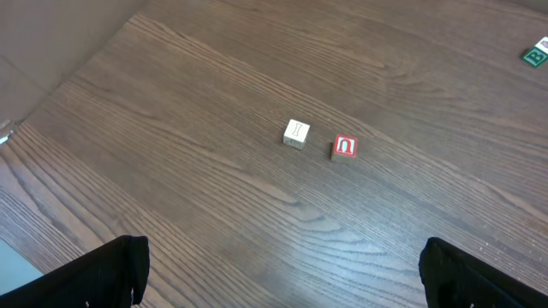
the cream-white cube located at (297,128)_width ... 3.2 cm
